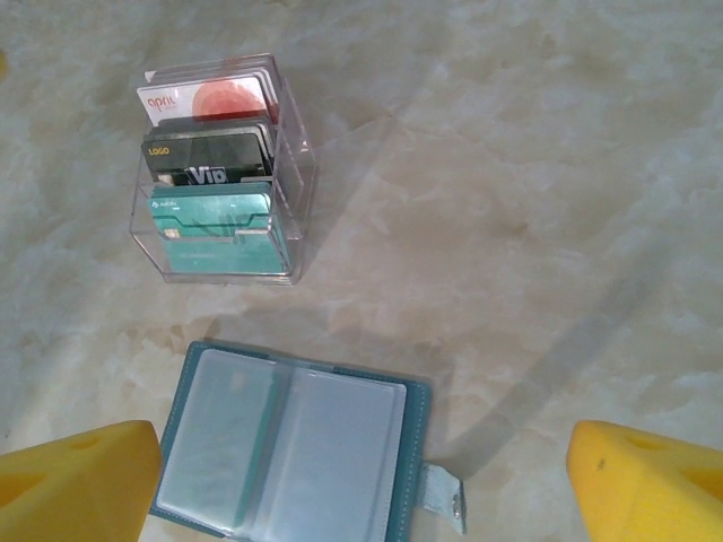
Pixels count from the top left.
Q: Between saying the teal-green card @ <220, 232> is on the photo's right and saying it is on the photo's left, which is the mistake, the second or the first?
A: the first
Q: To nudge the dark card @ <209, 158> with the gripper, which way should the gripper head, right or left, from the camera's view?
A: left
